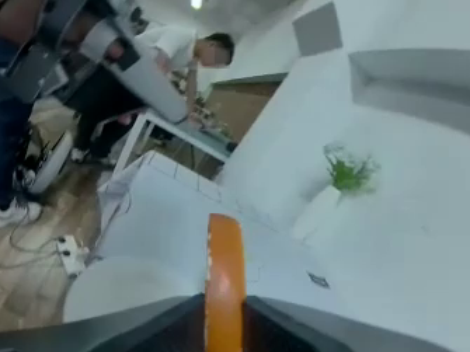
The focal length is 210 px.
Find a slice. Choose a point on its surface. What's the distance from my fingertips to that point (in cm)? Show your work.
Where the fingertips would meet: at (212, 289), depth ≈ 10.7 cm
Slice: at (225, 295), depth ≈ 10.5 cm
Ahead = object depth - fingertip depth = 10.5 - 10.7 = -0.2 cm
Right of the fingertips ≈ 0.7 cm
Down from the fingertips ≈ 0.3 cm
Total distance = √(ahead² + right² + down²) = √((-0.2)² + 0.7² + 0.3²) = 0.8 cm
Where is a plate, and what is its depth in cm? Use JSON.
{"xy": [100, 295], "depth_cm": 17.9}
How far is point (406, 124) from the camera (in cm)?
56.9
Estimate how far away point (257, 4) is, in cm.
354.7
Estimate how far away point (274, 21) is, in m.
2.642
